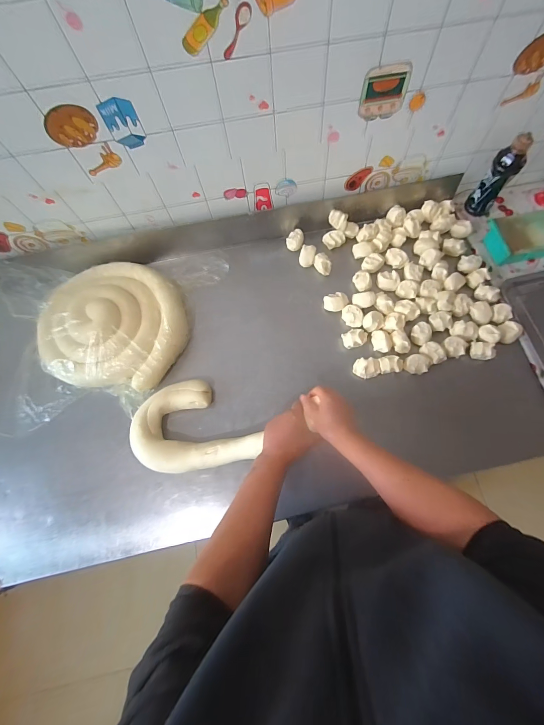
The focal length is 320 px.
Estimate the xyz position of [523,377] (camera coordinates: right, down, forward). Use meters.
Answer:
(0.607, 0.032, 0.738)

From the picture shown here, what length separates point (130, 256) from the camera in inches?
35.01

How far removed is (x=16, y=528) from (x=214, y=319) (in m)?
0.612

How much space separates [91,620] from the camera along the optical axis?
1.529 m

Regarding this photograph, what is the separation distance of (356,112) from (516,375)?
0.699 metres

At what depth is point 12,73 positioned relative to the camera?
0.466m

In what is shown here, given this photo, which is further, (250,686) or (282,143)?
(282,143)

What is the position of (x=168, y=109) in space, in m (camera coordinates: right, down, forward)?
(-0.183, -0.457, 0.548)

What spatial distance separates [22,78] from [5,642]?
6.349 ft

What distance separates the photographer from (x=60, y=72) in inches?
18.65

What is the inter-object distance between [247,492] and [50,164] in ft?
2.330

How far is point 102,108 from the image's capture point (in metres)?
0.530

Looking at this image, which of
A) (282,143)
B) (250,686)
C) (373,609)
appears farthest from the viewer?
(282,143)

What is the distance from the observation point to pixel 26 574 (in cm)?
69.6

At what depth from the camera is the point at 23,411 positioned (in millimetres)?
783

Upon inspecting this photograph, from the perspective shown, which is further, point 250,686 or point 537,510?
point 537,510

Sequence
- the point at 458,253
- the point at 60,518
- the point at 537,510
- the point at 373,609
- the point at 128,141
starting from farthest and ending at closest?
the point at 537,510 > the point at 458,253 > the point at 60,518 > the point at 128,141 > the point at 373,609

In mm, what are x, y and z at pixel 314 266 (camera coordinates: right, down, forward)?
(119, -263, 832)

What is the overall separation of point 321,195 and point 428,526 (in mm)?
758

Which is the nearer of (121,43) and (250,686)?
(250,686)

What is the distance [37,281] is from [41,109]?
454 millimetres

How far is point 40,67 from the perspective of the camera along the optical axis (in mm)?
464

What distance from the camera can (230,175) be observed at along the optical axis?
0.702m
